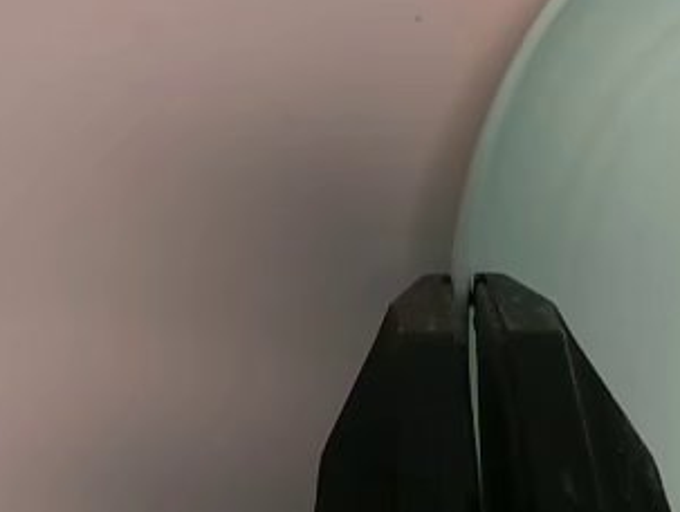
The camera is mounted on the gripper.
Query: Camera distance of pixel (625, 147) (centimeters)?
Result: 17.9 centimeters
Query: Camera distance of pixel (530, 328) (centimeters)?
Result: 13.5 centimeters
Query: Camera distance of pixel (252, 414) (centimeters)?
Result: 14.0 centimeters
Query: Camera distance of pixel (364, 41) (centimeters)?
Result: 15.4 centimeters
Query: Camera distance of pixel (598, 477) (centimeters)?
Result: 10.9 centimeters
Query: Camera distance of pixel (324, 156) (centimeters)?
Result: 14.9 centimeters
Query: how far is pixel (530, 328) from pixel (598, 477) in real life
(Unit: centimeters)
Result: 3.1 centimeters
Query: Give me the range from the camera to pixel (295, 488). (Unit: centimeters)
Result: 13.7 centimeters
